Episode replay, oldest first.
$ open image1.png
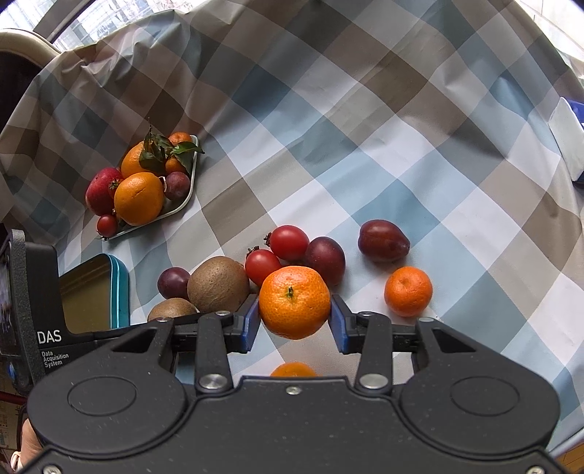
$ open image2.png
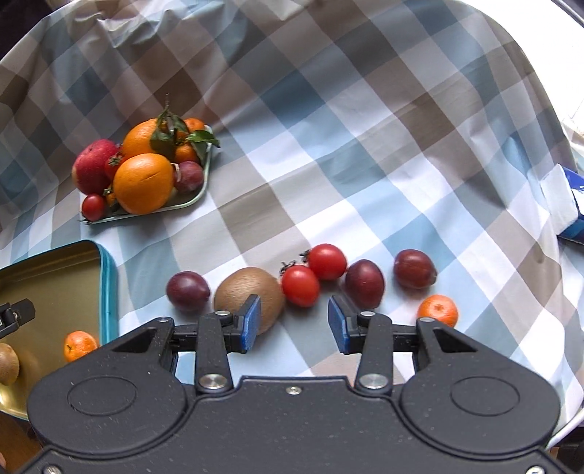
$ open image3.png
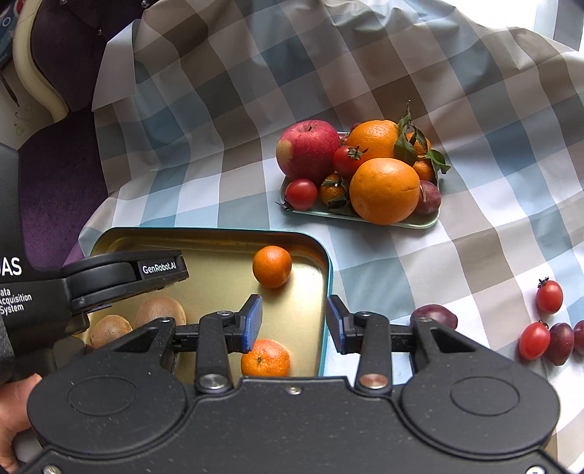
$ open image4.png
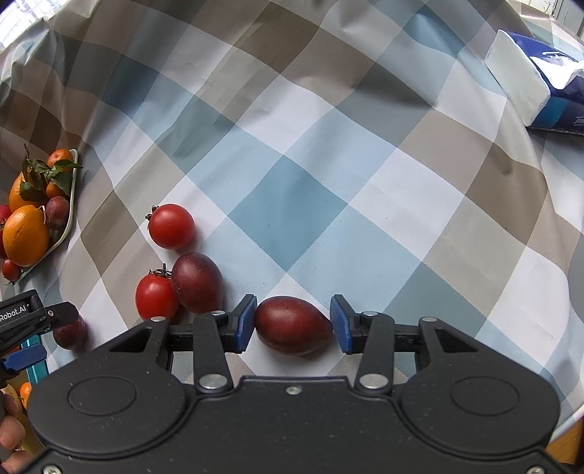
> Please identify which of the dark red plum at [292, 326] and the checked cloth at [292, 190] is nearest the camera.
The dark red plum
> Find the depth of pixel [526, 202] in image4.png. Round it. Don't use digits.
Fifteen centimetres
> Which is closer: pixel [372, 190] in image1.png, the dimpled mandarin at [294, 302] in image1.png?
The dimpled mandarin at [294, 302] in image1.png
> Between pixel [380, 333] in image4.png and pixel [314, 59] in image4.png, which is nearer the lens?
Pixel [380, 333] in image4.png
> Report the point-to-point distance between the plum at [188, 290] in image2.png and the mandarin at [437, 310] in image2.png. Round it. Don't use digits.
Twenty-one centimetres
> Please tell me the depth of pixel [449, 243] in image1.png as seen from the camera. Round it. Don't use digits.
Twenty-two centimetres
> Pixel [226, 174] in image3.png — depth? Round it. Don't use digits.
Thirty-eight centimetres
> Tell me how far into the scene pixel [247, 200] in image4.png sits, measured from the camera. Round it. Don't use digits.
Twenty centimetres
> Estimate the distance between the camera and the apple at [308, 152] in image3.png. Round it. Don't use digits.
Twenty-seven centimetres
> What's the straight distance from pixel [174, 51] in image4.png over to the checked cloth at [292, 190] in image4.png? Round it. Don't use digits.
Twenty-one centimetres
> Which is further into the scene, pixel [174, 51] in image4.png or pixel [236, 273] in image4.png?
Pixel [174, 51] in image4.png
